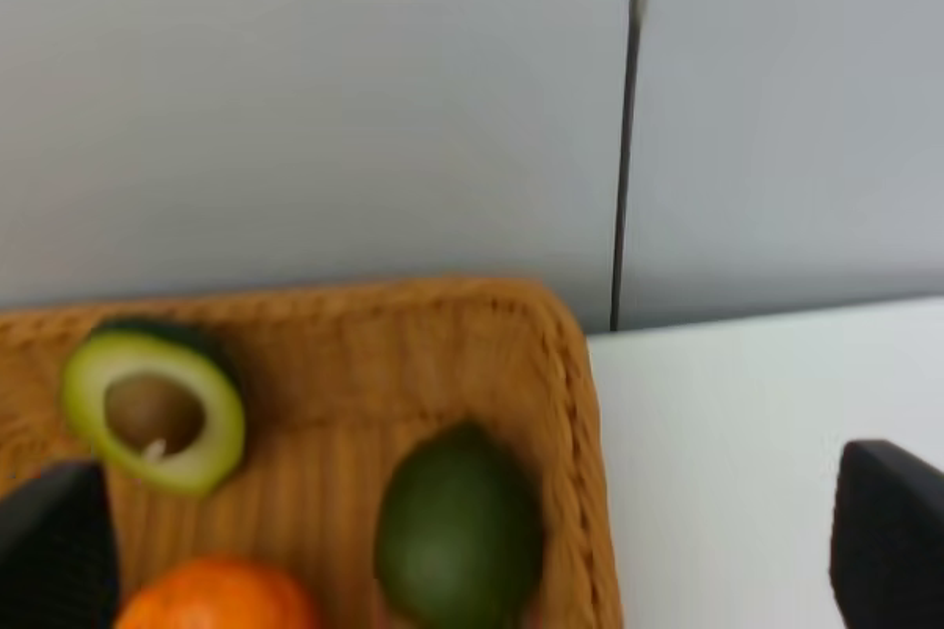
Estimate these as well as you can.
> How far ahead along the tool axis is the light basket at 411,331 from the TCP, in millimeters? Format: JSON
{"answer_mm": 244}
